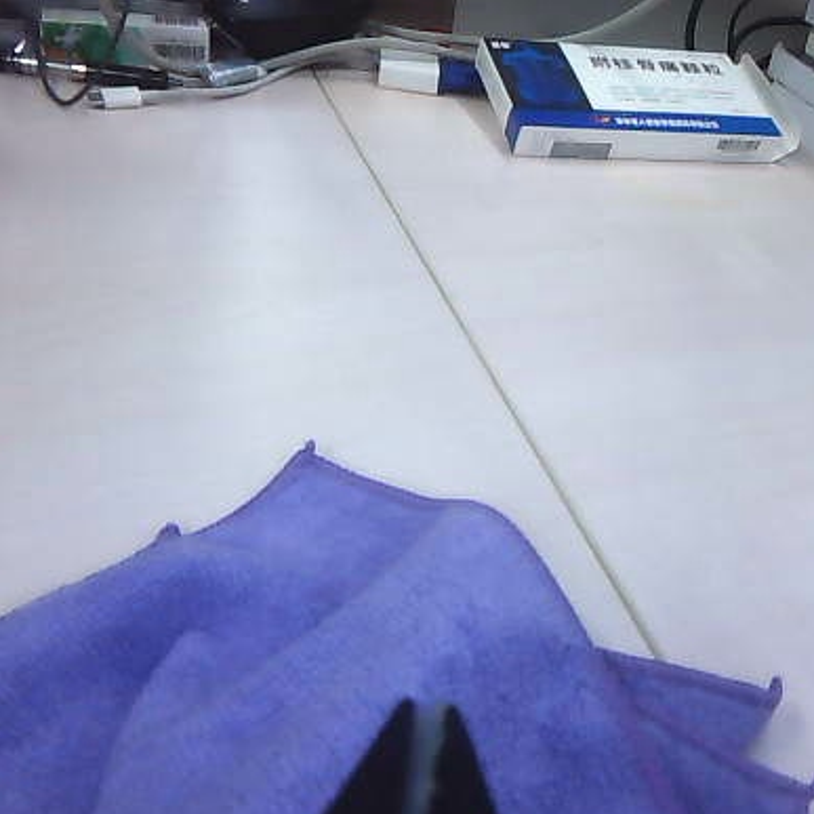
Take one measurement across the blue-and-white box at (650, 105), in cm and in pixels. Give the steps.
True span ≈ 20.0 cm
Opposite edges: (488, 95), (778, 113)
Span in pixels = √((778 − 488)² + (113 − 95)²) = 291 px
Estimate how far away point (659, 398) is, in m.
0.399
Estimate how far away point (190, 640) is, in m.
0.244
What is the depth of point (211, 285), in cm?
40.6
